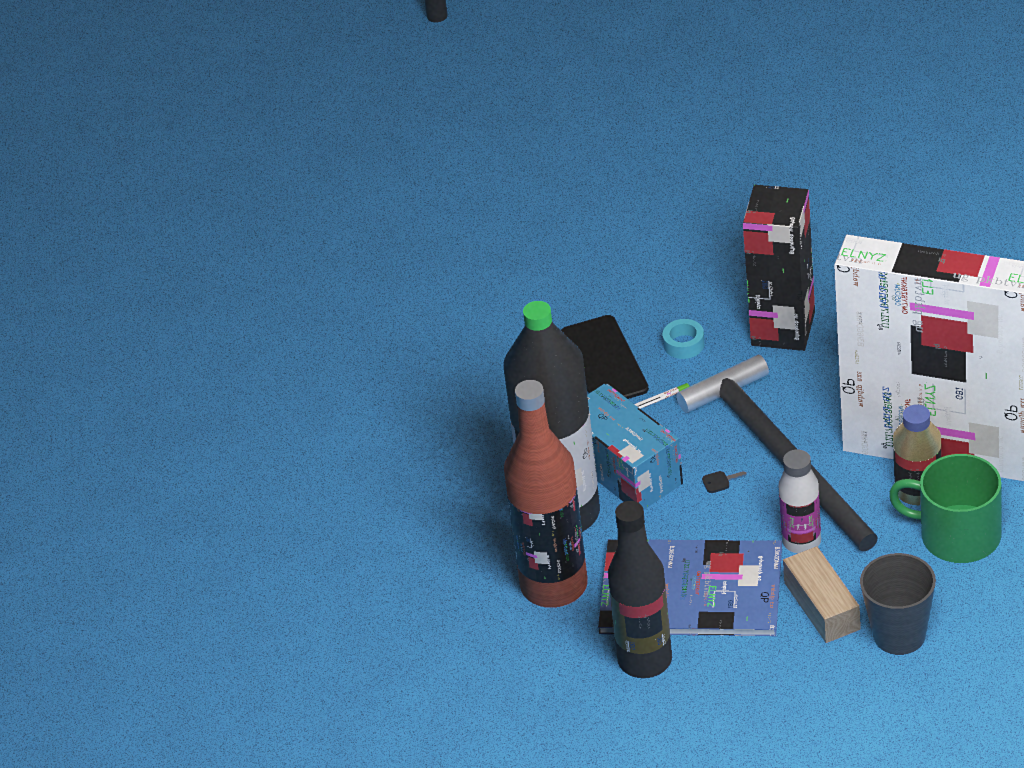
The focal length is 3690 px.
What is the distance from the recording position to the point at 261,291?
4.507 metres

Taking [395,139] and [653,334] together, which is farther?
[395,139]

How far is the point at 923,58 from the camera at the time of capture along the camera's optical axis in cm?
470.5

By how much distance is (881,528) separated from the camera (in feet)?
13.535

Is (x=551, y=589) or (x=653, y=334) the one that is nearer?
(x=551, y=589)

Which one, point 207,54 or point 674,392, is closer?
point 674,392

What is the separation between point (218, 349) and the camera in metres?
4.440

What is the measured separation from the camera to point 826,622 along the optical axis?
398.7 centimetres

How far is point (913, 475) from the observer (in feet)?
13.495

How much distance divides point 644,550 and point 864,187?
0.827 m

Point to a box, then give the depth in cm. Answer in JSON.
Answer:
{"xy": [779, 267], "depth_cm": 425.6}

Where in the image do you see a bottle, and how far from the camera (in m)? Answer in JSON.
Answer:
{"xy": [638, 598], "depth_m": 3.911}

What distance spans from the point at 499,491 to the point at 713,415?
0.881 feet

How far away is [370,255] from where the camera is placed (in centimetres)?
453.6

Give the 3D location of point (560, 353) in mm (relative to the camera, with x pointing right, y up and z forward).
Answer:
(53, 33, 3997)

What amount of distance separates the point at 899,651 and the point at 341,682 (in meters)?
0.608

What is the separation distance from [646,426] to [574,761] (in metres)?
0.439

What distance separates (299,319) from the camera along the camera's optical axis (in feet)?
14.648

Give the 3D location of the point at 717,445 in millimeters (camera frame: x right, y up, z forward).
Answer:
(236, -71, 4243)
